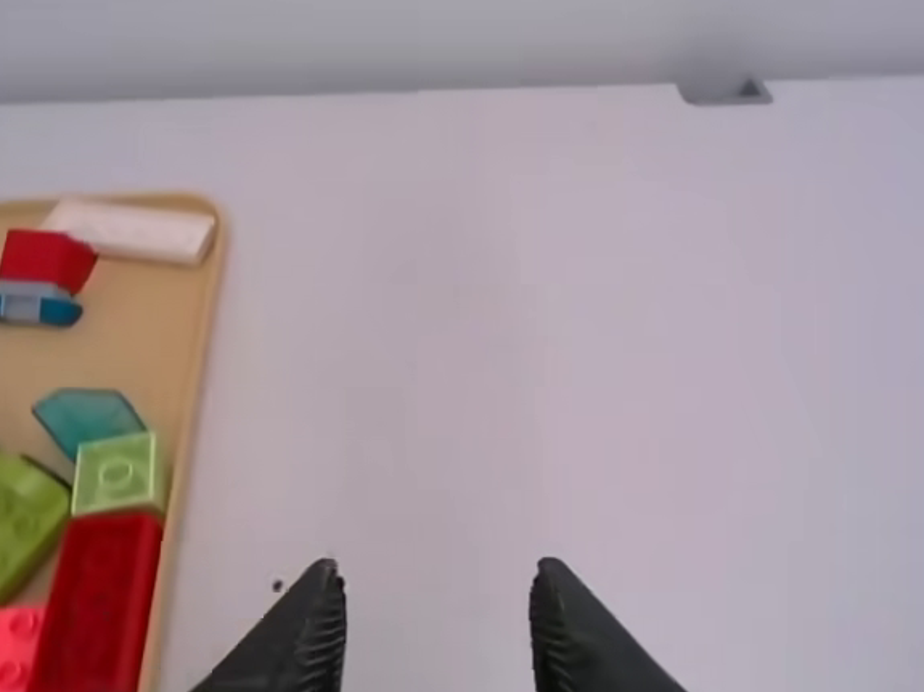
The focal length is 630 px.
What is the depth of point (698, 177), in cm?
40.7
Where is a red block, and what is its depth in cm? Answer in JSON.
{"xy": [98, 607], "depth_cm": 22.6}
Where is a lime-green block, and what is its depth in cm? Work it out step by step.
Position in the image: (118, 476)
Edges: (74, 474), (164, 474)
Size in the image = 164 - 74 = 90 px
Actual size: about 3.5 cm
Distance = focal length * actual size / size in the image = 630 * 3.5 / 90 = 24.5 cm
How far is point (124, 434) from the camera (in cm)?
27.1
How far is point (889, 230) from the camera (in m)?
0.378
